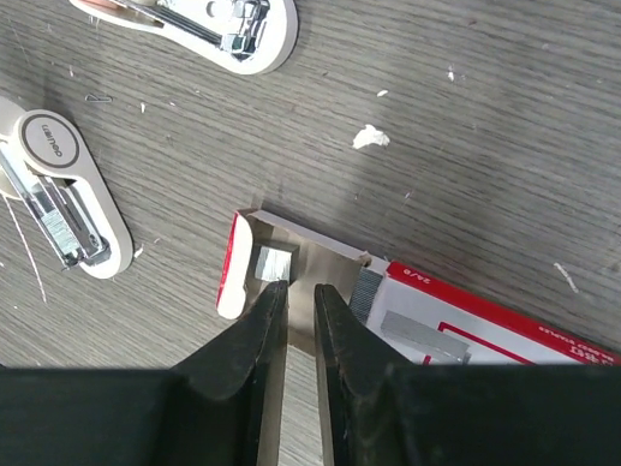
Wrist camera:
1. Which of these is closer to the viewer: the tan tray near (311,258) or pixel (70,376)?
pixel (70,376)
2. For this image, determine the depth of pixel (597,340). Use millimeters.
126
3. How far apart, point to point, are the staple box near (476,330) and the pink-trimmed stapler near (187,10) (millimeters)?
120
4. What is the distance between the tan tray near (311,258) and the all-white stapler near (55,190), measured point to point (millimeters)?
99
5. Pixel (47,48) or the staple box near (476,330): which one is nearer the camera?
staple box near (476,330)
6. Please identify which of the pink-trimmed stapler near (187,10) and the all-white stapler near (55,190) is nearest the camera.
pink-trimmed stapler
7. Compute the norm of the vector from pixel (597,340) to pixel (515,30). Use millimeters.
83
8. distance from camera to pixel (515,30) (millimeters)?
113
